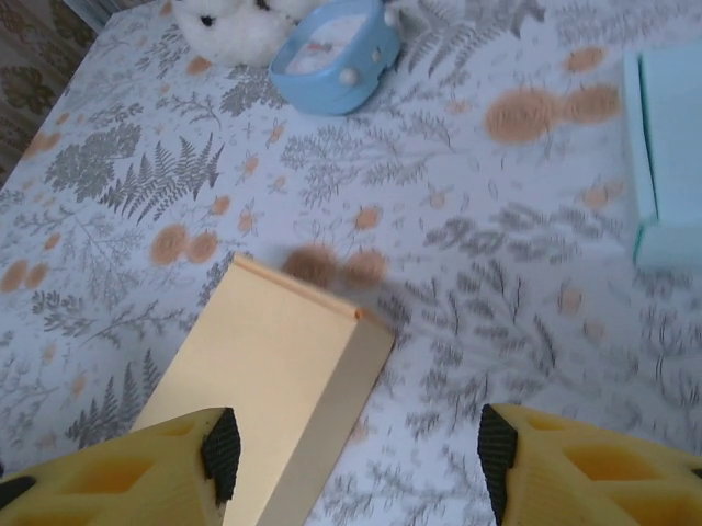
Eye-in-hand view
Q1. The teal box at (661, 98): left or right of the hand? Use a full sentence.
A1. Aligning the TCP with the teal box at (661, 98) requires a shift to the right.

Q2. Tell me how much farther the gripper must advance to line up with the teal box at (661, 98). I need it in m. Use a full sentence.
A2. Counting only the direction the gripper points, the teal box at (661, 98) is ahead of the jaw tips by 0.143 meters.

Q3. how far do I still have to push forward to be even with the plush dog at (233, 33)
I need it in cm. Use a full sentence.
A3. The approach-axis offset between the TCP and the plush dog at (233, 33) is 36.9 centimeters.

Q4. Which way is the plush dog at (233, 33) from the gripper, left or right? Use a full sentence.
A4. Horizontally, the plush dog at (233, 33) is offset from the gripper to the left.

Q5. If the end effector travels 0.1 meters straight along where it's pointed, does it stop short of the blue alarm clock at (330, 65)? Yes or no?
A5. Yes

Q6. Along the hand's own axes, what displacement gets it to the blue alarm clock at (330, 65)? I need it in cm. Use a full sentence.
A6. In the tool frame, the offset from the fingertips to the blue alarm clock at (330, 65) is 1.6 centimeters to the left, 7.1 centimeters up and 26.0 centimeters forward.

